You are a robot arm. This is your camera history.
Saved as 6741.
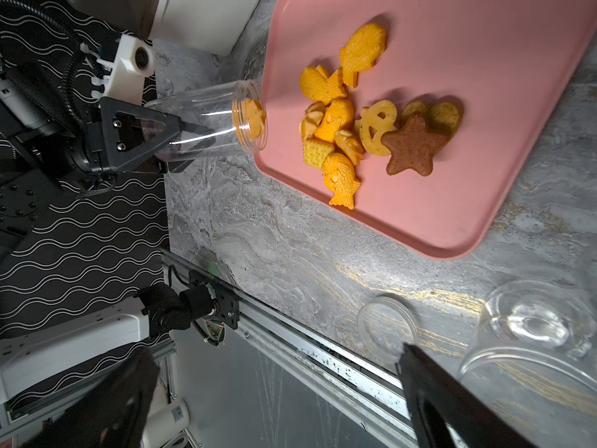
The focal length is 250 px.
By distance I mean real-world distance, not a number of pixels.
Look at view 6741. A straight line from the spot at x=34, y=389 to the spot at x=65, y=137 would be 64.1 cm long.
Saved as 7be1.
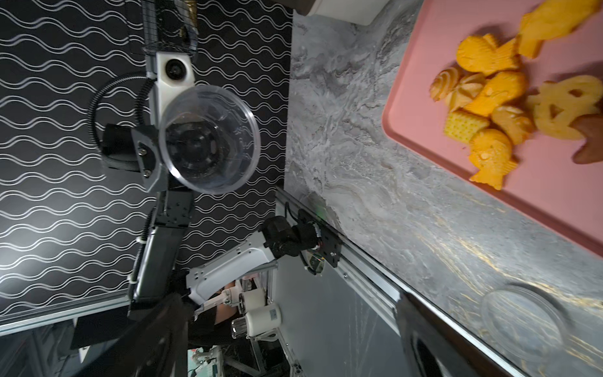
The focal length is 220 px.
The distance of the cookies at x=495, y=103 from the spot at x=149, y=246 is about 50.5 cm.
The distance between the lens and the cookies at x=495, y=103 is 23.7 cm.
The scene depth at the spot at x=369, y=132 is 41.9 cm.
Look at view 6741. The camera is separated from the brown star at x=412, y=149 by 22.1 cm.
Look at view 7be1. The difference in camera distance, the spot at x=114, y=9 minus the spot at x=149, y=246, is 14.0 cm.
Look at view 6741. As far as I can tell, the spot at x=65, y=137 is 27.0 cm from the camera.
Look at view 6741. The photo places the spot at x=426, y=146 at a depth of 21.7 cm.
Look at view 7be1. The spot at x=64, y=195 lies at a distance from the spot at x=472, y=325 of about 87.4 cm.
